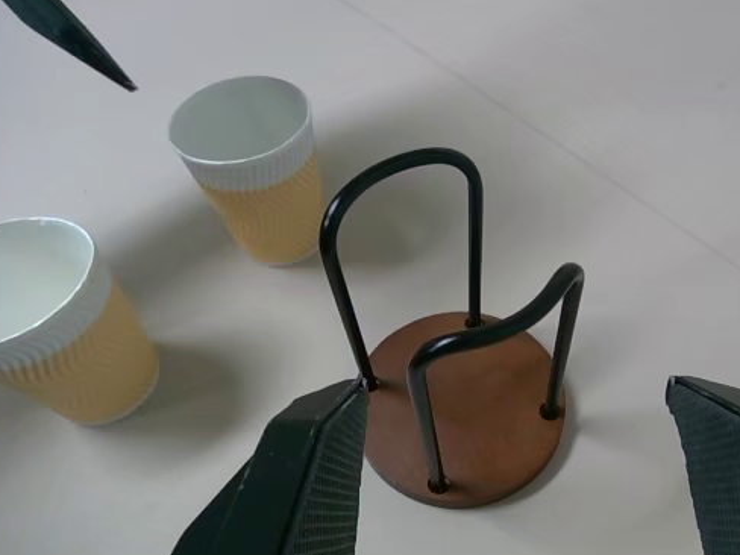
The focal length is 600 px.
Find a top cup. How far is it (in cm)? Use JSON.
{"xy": [241, 134], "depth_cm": 33.2}
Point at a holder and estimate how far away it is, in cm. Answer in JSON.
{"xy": [464, 432], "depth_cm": 28.9}
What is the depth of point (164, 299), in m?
0.35
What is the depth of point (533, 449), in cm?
28.3
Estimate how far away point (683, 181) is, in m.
0.39
